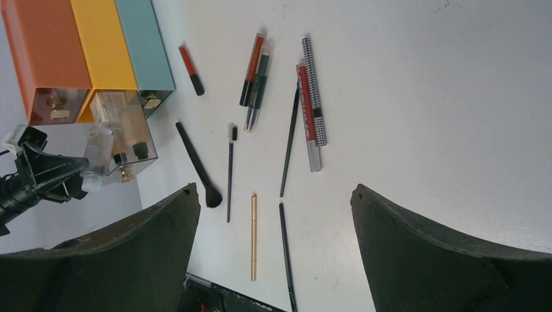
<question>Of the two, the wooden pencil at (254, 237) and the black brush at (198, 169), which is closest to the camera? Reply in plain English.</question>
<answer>For the wooden pencil at (254, 237) versus the black brush at (198, 169), closer to the camera is the wooden pencil.</answer>
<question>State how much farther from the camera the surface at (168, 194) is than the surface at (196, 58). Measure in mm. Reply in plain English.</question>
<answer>Relative to the surface at (196, 58), the surface at (168, 194) is further back by 163 millimeters.</answer>
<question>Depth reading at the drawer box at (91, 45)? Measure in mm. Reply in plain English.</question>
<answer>The depth of the drawer box at (91, 45) is 466 millimeters.</answer>
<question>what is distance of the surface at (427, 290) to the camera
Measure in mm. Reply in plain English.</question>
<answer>Relative to the camera, the surface at (427, 290) sits at a depth of 76 millimeters.</answer>
